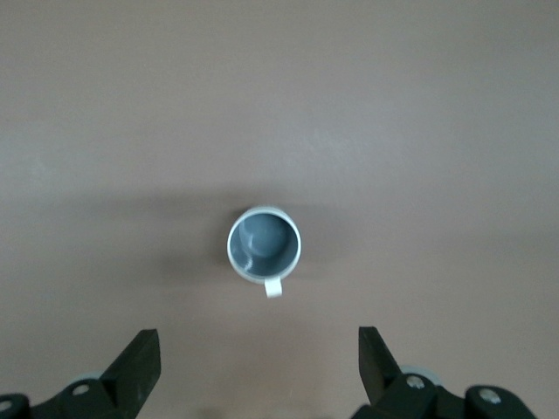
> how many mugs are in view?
just one
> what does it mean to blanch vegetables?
boil briefly, then chill in ice water
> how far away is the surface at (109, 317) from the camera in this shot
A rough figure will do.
approximately 48 centimeters
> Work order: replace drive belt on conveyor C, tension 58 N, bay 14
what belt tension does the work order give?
58 N
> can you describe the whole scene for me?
The camera looks down at a plain, greyish-beige surface with soft shadows on it. A small mug, white on the outside and blue-grey inside, sits near the middle with its handle toward the bottom of the image. Two black gripper fingers with visible screws come in from the bottom left and bottom right.
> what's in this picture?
A small mug on a plain pale surface, seen from above, with two black gripper fingers at the bottom edge.
